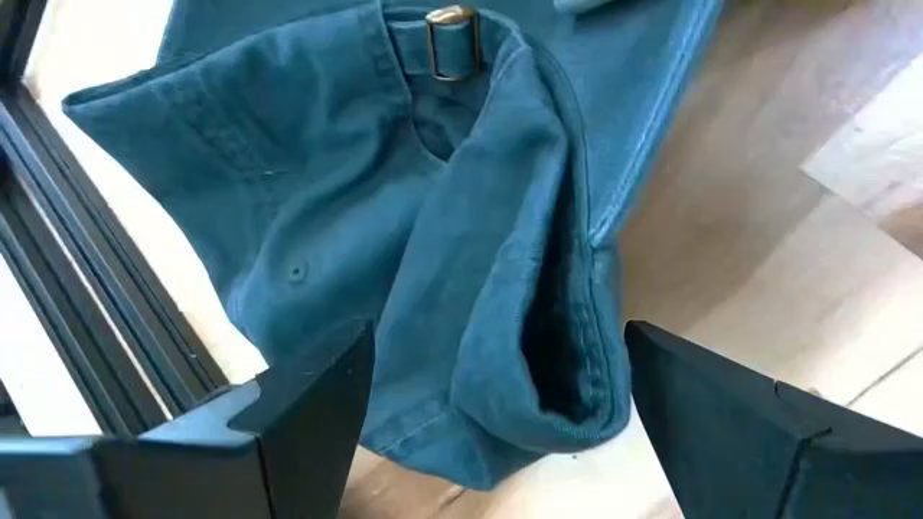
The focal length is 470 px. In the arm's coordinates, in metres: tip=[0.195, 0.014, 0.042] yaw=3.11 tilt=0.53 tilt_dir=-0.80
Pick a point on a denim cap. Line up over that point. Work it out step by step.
Denim cap: at (392, 196)
Spot straight below the gripper: (507, 344)
Error right in the picture ≈ -0.051 m
Error up in the picture ≈ 0.042 m
Picture right, in the arm's axes = (cos(yaw), sin(yaw)) = (cos(3.11), sin(3.11)) = (-1.000, 0.032)
Picture up, in the arm's axes = (-sin(yaw), cos(yaw)) = (-0.032, -1.000)
Move = error right × picture right + error up × picture up = -0.051 × (-1.000, 0.032) + 0.042 × (-0.032, -1.000) = (0.050, -0.044) m
Target = tip + move = (0.195, 0.014) + (0.050, -0.044) = (0.245, -0.030) m
Length of the move = √(0.050² + (-0.044)²) = 0.067 m
Lined up already (within 0.02 m)? 0.067 ≥ 0.02, so no
